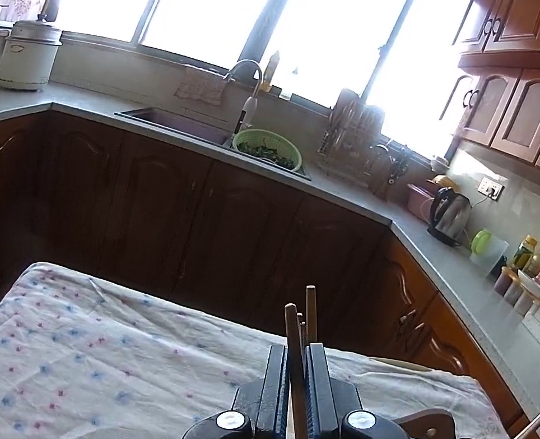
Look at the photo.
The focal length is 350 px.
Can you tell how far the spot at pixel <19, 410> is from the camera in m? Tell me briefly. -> Depth: 0.22 m.
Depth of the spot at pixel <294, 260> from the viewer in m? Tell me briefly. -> 1.35 m from the camera.
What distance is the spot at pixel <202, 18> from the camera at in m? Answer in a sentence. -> Its depth is about 1.70 m.
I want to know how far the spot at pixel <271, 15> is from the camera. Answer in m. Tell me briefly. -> 1.69 m from the camera.
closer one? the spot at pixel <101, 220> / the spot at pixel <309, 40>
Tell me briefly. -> The spot at pixel <101, 220>, by the look of it.
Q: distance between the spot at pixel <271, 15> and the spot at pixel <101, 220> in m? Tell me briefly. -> 1.37 m
